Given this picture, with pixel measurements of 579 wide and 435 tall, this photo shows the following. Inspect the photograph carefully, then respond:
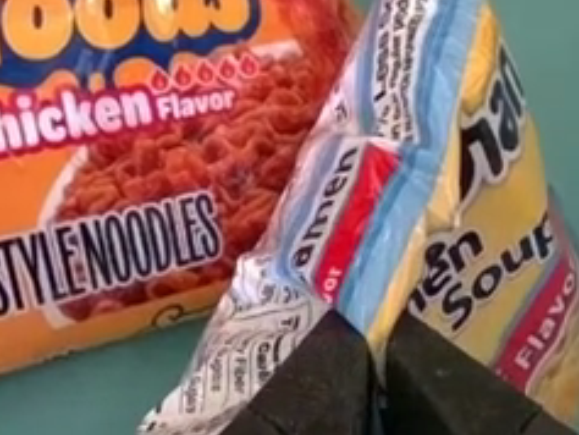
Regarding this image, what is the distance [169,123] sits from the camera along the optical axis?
0.489 ft

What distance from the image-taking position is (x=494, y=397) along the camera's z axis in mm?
77

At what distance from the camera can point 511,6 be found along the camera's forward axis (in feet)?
0.799

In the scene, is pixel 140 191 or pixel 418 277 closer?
pixel 418 277

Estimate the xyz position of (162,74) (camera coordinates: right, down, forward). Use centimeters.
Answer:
(-2.4, -2.7, 15.0)

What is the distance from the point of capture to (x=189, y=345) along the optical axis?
0.173m

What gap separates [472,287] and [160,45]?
0.245 feet

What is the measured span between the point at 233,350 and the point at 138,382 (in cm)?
6.1

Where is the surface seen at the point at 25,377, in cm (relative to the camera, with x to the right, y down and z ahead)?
(-5.3, 3.2, 16.1)

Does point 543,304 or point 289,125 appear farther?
point 289,125

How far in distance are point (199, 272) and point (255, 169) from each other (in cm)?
2.3

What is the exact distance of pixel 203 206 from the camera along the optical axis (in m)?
0.151

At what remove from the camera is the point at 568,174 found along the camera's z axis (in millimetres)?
224

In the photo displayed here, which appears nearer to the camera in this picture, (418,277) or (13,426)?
(418,277)

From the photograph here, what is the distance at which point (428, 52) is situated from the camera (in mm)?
122

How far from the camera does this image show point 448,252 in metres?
0.117

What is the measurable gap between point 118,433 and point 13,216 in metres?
0.052

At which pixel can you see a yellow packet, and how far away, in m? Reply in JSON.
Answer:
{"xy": [450, 182], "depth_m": 0.114}
